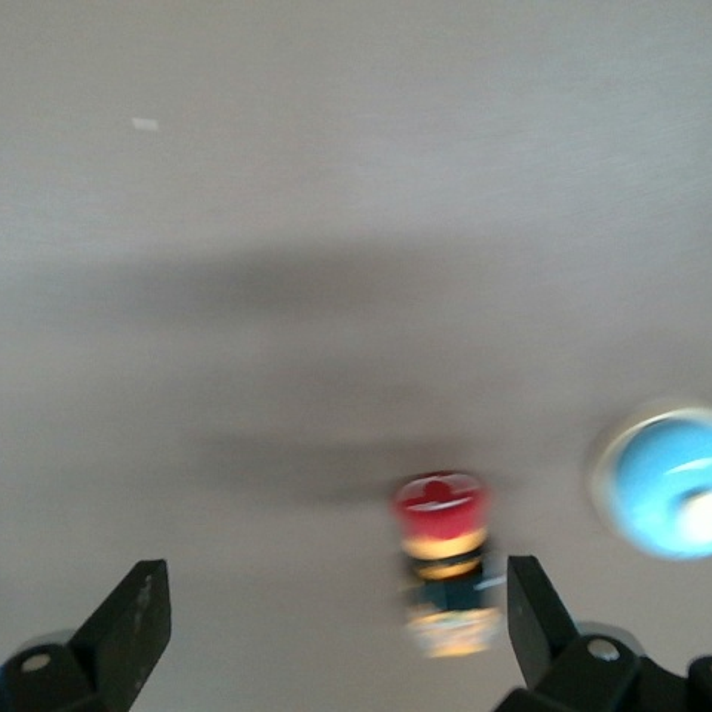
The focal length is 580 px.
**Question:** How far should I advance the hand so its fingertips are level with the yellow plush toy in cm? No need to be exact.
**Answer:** I can't see the yellow plush toy here.

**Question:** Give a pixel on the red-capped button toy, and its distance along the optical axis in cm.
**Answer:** (441,571), 25 cm

